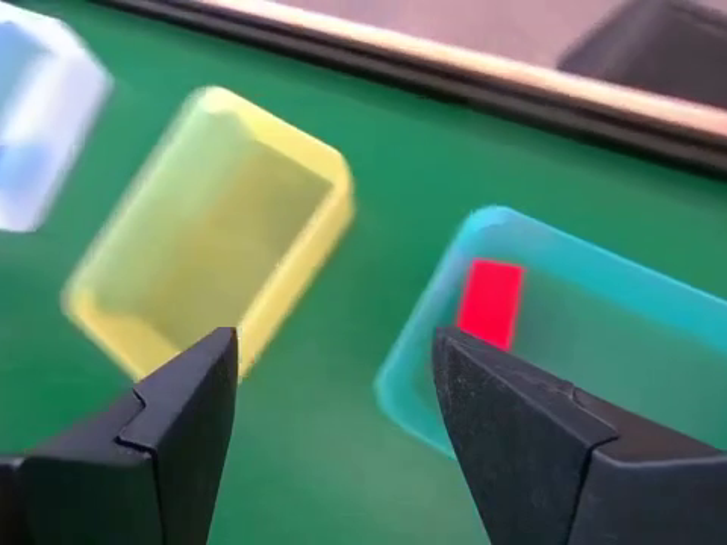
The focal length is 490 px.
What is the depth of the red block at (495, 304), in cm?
27.9
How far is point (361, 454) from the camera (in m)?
0.337
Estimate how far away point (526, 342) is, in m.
0.315
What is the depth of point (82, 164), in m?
0.483
